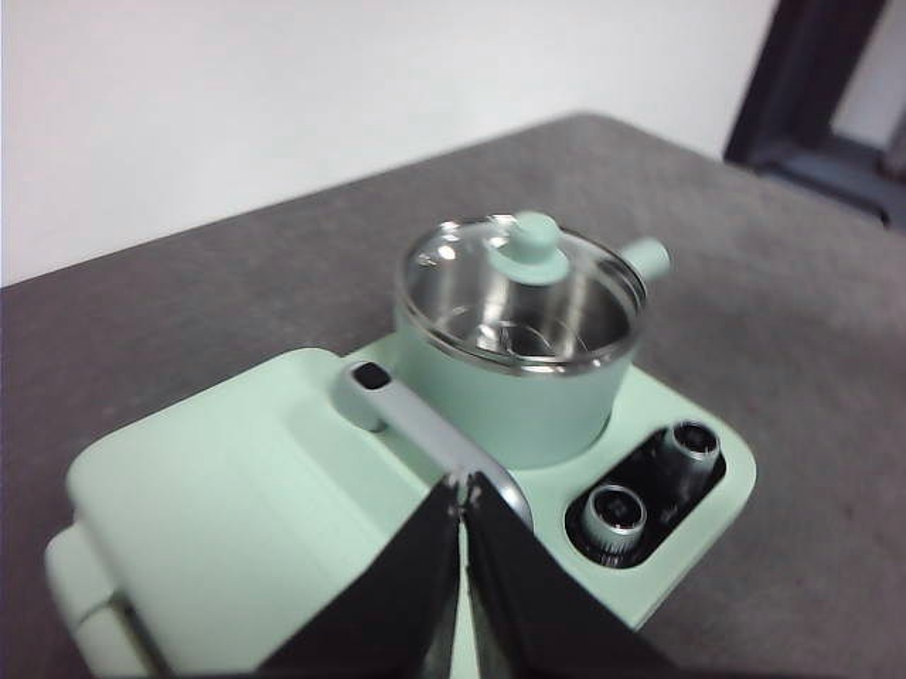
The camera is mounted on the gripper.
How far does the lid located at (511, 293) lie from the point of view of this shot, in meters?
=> 0.469
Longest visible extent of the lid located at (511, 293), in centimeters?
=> 15.9
